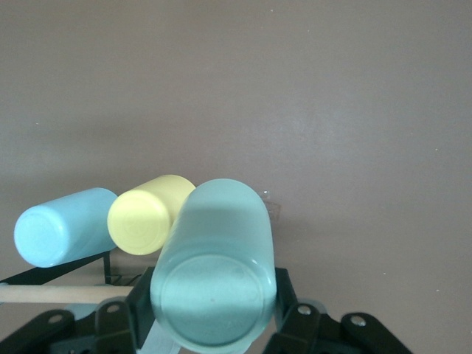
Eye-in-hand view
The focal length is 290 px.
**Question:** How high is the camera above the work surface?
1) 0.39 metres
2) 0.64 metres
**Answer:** 1

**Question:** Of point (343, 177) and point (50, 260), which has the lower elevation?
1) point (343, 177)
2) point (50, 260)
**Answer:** 1

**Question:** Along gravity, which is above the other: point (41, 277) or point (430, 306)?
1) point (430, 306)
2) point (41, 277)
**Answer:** 2

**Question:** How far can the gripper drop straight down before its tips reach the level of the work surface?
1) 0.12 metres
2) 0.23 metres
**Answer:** 2

